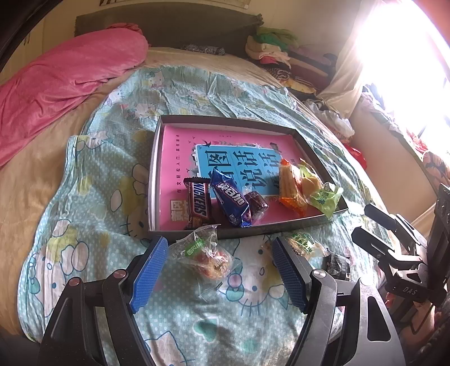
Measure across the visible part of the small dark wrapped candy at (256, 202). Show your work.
Real size ≈ 3.5 cm
Edges: (253, 191), (261, 218)
Size in pixels = √((261 − 253)² + (218 − 191)²) = 28 px
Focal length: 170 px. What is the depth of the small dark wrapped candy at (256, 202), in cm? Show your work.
Distance from the camera = focal length × real size / size in pixels = 170 × 3.5 / 28 = 21.2 cm
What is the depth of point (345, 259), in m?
0.202
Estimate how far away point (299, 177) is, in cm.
26.2
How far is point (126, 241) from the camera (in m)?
0.152
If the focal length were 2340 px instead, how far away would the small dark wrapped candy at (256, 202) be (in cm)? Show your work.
Distance from the camera = focal length × real size / size in pixels = 2340 × 3.5 / 28 = 292.5 cm
